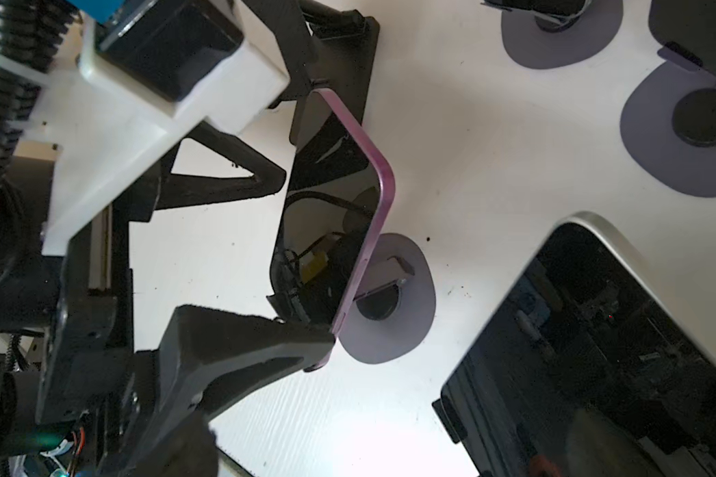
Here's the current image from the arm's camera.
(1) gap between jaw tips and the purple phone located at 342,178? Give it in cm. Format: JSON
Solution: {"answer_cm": 13.1}
